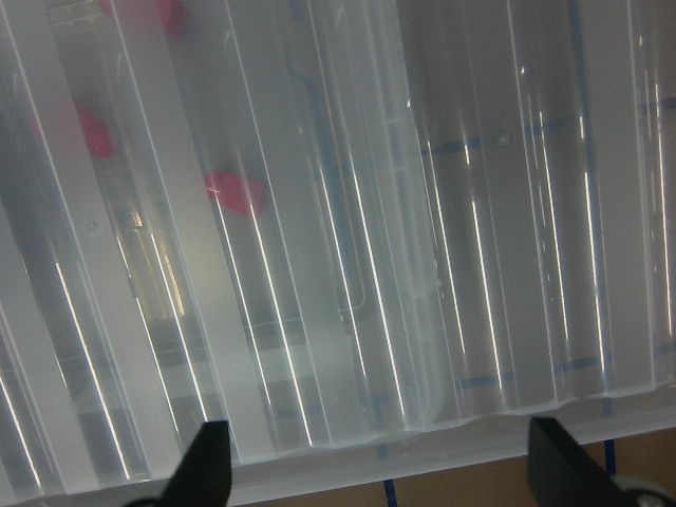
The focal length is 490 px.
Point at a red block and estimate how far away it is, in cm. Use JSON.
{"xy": [226, 187], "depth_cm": 28.8}
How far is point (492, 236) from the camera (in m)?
0.294
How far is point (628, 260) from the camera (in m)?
0.295
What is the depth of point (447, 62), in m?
0.272
